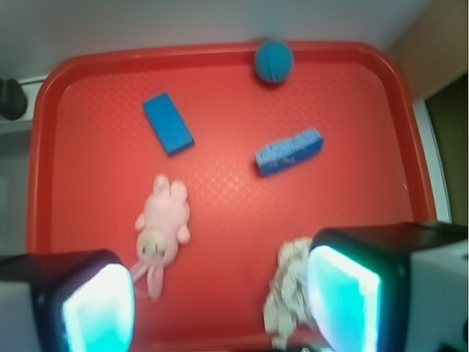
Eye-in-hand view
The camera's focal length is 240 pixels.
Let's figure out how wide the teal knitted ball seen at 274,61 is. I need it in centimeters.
4.1 cm, roughly.

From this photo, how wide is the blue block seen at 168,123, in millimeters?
It's about 29 mm across.

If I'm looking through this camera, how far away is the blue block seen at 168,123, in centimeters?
It's roughly 24.1 cm from the lens.

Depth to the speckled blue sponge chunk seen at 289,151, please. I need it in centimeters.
Maybe 22.9 cm.

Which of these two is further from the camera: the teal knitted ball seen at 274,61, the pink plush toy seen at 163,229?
The more distant is the teal knitted ball.

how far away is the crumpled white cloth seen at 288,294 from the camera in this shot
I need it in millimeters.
It's about 205 mm away.

